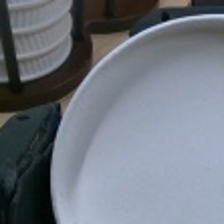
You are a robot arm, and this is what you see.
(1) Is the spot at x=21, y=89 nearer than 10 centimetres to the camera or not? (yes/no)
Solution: no
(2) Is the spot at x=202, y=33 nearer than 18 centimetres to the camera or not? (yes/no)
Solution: yes
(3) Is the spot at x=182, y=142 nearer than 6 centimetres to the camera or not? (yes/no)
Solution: no
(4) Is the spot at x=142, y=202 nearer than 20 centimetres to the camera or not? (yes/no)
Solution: yes
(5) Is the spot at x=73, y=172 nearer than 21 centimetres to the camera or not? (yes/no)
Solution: yes
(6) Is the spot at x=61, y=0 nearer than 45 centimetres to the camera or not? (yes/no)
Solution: yes
